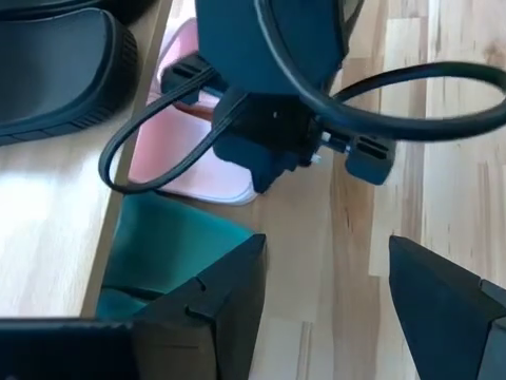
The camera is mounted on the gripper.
<question>In Hebrew reading order, which of the black slide at (50, 69) or the pink slide at (216, 183) would be read last?
[A] the pink slide
[B] the black slide</question>
<answer>B</answer>
<question>If a robot cleared objects in order of distance from the camera, nearest first, would the pink slide at (216, 183) be cleared before the black slide at (50, 69)?
[A] no
[B] yes</question>
<answer>A</answer>
<question>Along the image's horizontal, which way should someone push the pink slide at (216, 183) to move it toward the black slide at (50, 69), right or left?
[A] left
[B] right</question>
<answer>A</answer>
